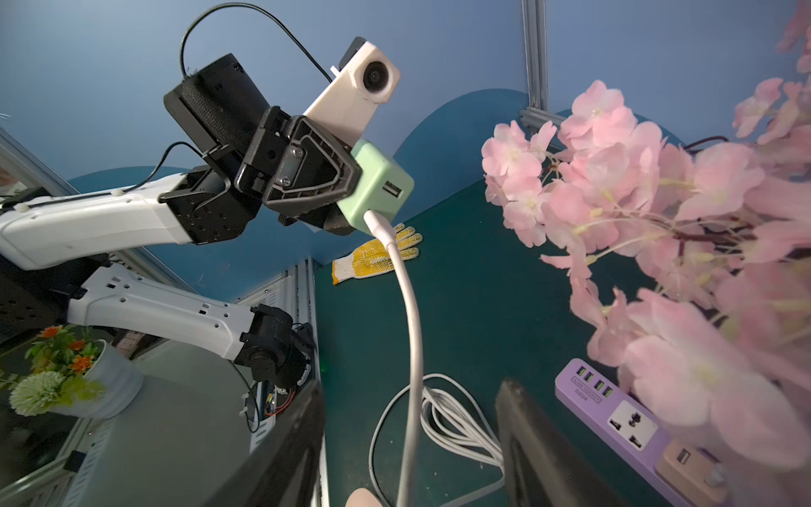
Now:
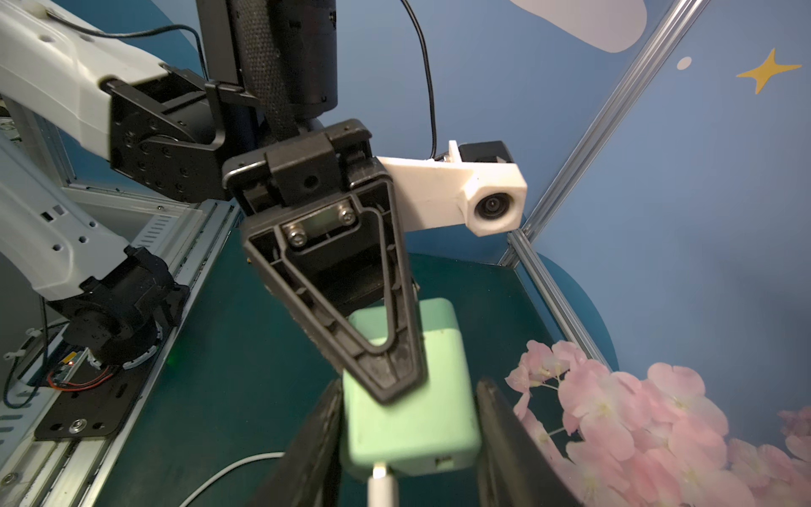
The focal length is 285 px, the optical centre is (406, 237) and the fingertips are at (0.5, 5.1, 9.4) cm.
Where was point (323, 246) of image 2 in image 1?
[299, 175]
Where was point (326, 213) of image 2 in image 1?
[289, 161]
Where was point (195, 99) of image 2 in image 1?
[206, 174]
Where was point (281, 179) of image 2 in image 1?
[258, 165]
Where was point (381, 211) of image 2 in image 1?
[308, 133]
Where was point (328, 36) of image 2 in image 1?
[242, 79]
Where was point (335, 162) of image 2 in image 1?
[276, 136]
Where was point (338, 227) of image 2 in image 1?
[299, 162]
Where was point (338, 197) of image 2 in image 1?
[287, 148]
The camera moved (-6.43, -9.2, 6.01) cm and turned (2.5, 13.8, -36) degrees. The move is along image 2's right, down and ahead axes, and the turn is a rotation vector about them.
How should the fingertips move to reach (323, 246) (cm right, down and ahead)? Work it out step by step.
Same point in image 1: (299, 175)
Lens distortion: small
Without the rotation = (299, 175) rotated by (-2.5, -13.8, 36) degrees = (280, 104)
Parallax in y = 104 - 246 = -142 px
Pixels from centre = 104 - 237 = -133 px
Depth = (focal length · move down - pixels from centre · move ahead) / parallax = (285 · (-9.2) - (-133) · 6.01) / (-142) = (-2622 - (-799.33)) / (-142) = -1822.67 / (-142) = 12.8 cm
Right of the camera = (x - centre x) · depth / focal length = (323 - 406) · 12.8 / 285 = -3.7 cm
Down from the camera = (y - centre y) · depth / focal length = (246 - 237) · 12.8 / 285 = 0.4 cm
Offset = (right, down, depth) - fingertips = (-3.7, 0.4, 12.8) - (0.5, 5.1, 9.4) = (-4.2, -4.7, 3.4) cm
Would the fingertips close on that exact spot? no
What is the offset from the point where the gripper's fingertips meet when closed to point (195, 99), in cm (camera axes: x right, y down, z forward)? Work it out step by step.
Same point in image 1: (206, 174)
Lens distortion: small, but non-square pixels can throw off triangulation
Depth ≈ 17.9 cm
Right of the camera ≈ -13.3 cm
Down from the camera ≈ -8.0 cm
Offset = (right, down, depth) - fingertips = (-13.3, -8.0, 17.9) - (0.5, 5.1, 9.4) = (-13.8, -13.1, 8.5) cm
Would the fingertips close on that exact spot? no
